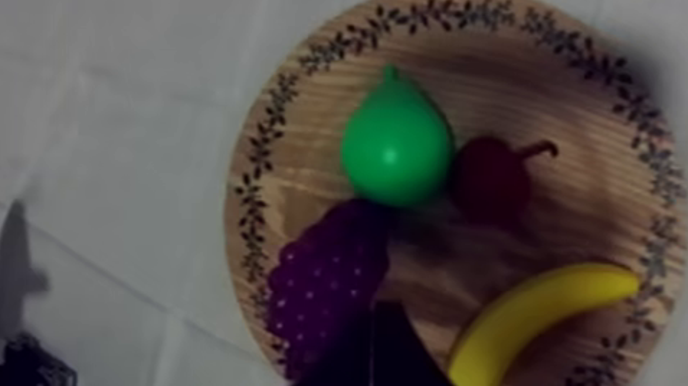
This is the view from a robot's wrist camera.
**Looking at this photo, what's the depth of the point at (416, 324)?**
35.3 cm

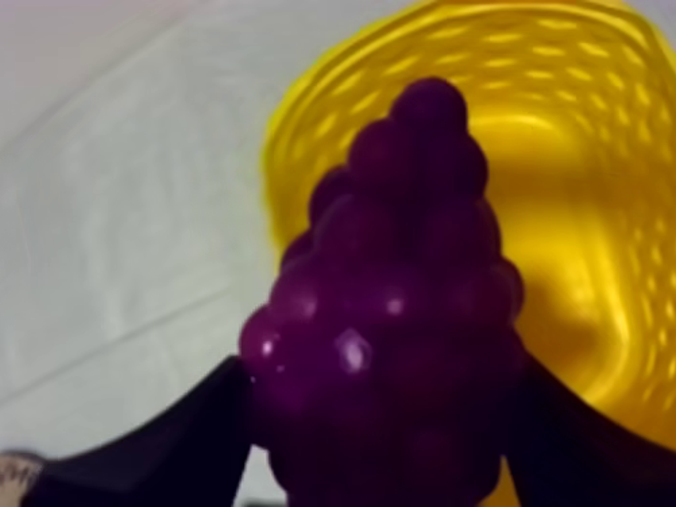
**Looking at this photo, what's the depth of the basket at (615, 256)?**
25.7 cm

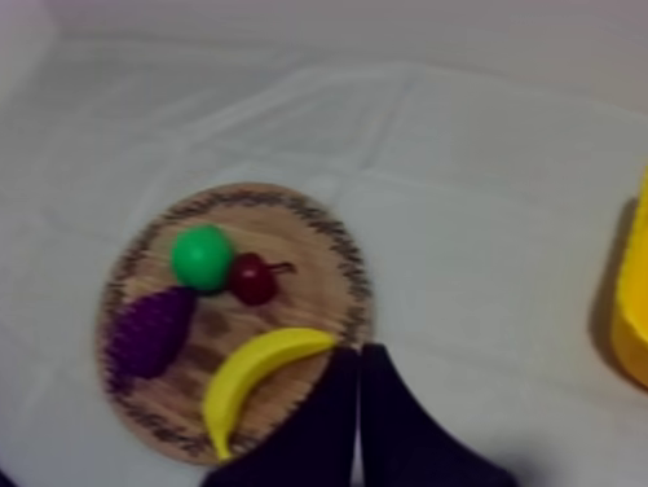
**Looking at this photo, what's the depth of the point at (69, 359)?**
52.1 cm

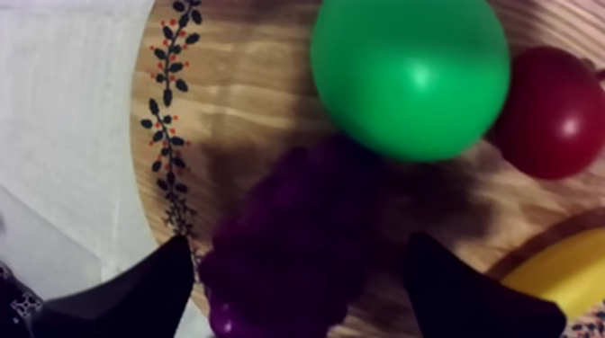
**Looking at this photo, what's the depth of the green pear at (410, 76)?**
8.2 cm

